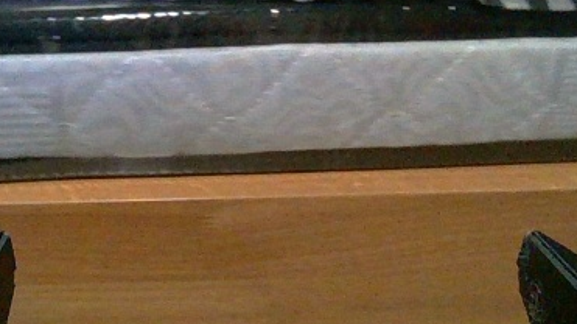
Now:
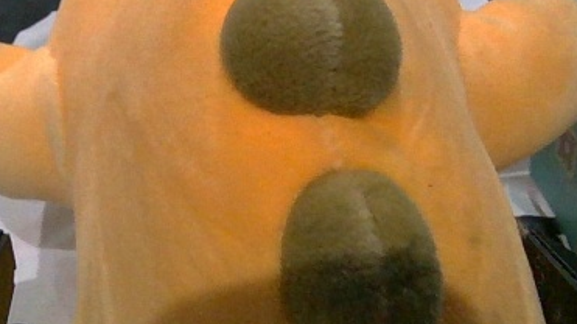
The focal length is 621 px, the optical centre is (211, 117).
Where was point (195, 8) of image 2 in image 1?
out of view
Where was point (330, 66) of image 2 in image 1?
out of view
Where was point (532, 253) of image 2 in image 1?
on the gripper
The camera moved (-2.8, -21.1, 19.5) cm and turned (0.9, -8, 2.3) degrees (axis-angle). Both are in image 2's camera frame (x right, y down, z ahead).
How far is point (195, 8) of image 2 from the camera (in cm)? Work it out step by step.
In image 1: out of view, so can't triangulate
Estimated depth ~ 8.4 cm
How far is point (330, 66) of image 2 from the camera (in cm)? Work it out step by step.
In image 1: out of view, so can't triangulate
Estimated depth ~ 7.1 cm
